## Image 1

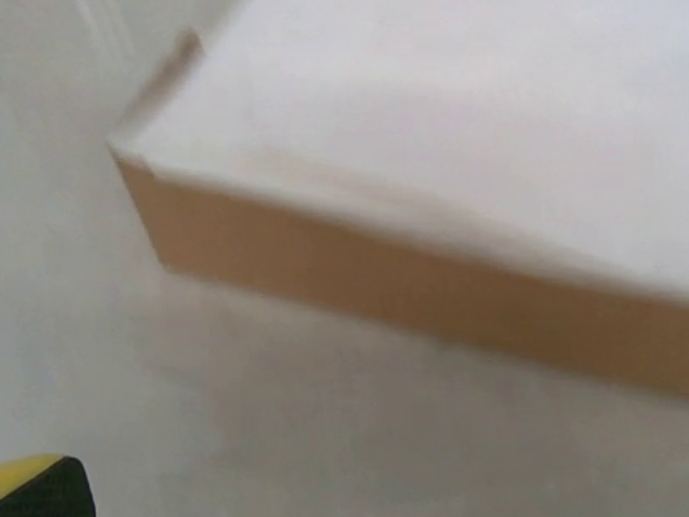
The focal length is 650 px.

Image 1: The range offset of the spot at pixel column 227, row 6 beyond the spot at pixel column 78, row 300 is 9.6 cm.
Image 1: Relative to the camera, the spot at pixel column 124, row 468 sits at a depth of 19.5 cm.
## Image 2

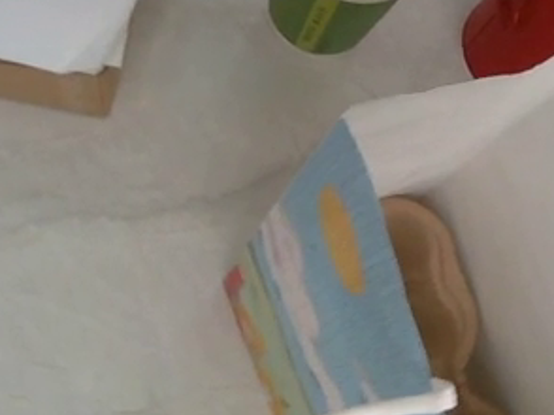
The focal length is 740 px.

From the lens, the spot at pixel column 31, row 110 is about 43.7 cm away.
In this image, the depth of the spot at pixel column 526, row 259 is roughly 31.8 cm.
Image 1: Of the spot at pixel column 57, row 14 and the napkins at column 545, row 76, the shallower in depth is the napkins at column 545, row 76.
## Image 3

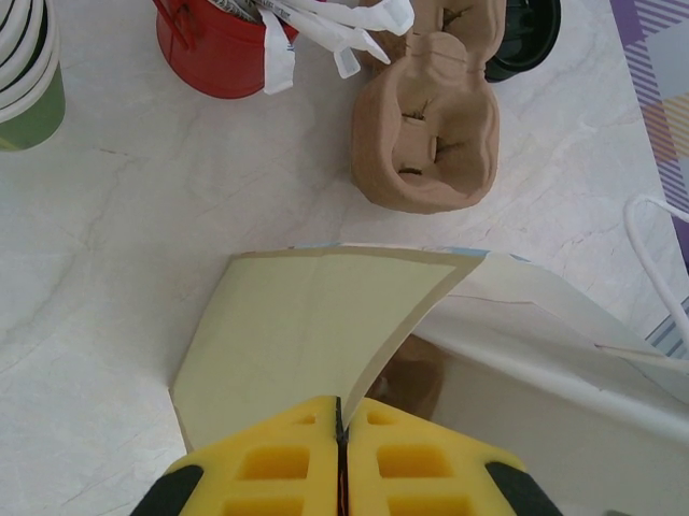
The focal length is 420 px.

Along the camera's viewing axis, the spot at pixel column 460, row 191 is 31.9 cm out.
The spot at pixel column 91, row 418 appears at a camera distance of 28.9 cm.
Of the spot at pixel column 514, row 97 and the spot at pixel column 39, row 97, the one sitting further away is the spot at pixel column 514, row 97.
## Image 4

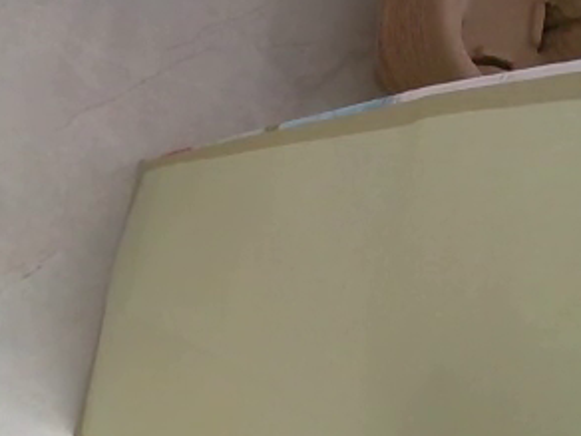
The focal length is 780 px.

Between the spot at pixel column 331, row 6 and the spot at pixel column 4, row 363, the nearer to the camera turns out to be the spot at pixel column 4, row 363.
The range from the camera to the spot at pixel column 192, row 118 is 31.9 cm.
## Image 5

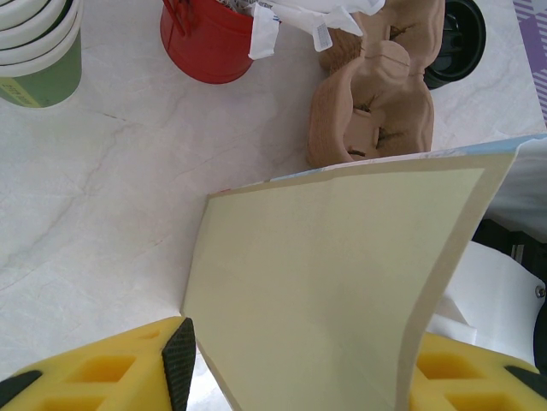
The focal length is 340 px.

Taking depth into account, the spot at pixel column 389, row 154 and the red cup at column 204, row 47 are 19.3 cm apart.
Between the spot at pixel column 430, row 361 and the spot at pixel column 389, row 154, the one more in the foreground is the spot at pixel column 430, row 361.
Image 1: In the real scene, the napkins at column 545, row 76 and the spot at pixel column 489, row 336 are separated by 8.3 cm, point to point.
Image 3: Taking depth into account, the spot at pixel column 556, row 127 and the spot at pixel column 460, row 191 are 24.1 cm apart.
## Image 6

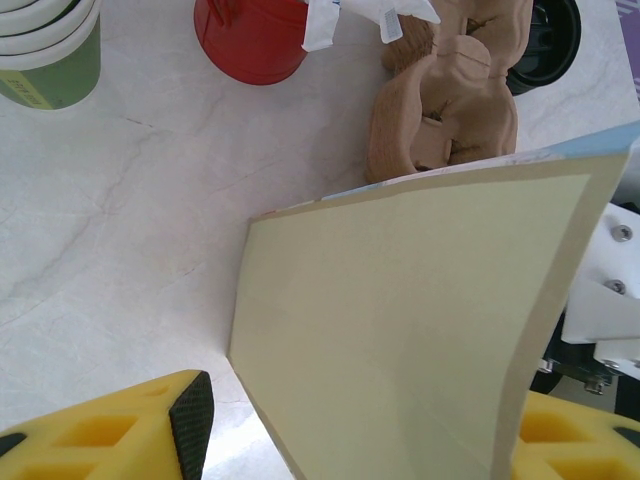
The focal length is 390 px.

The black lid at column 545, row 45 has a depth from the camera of 37.4 cm.
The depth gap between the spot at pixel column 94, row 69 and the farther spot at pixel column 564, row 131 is 21.5 cm.
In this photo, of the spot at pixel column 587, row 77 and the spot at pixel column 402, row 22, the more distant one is the spot at pixel column 587, row 77.
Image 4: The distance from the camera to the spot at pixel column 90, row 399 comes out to 29.2 cm.
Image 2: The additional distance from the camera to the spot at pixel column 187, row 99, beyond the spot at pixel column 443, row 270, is 8.0 cm.
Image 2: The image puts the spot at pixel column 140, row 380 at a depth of 41.0 cm.
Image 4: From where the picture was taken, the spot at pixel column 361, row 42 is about 34.9 cm away.
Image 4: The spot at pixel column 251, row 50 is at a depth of 32.9 cm.
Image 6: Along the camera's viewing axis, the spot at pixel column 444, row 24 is 32.6 cm out.
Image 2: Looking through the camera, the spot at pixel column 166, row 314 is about 42.1 cm away.
